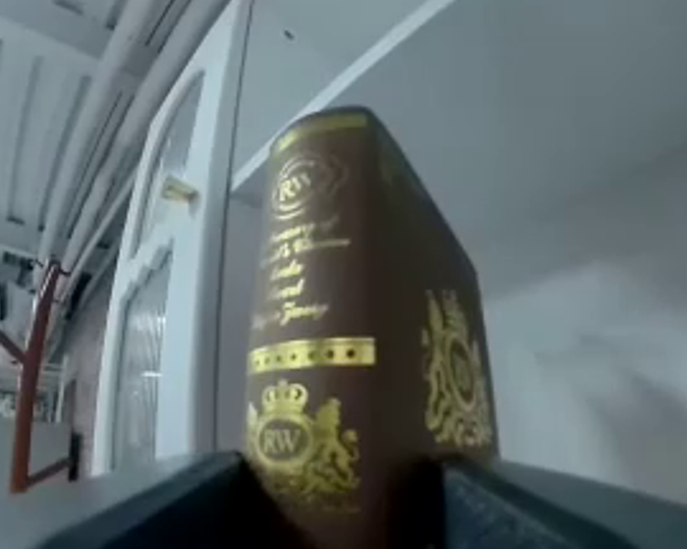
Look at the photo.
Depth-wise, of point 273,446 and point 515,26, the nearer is point 273,446.
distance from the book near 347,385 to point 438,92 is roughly 187 mm
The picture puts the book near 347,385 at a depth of 83 mm.
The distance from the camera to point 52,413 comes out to 2416 mm.
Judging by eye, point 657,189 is 260 mm from the camera.
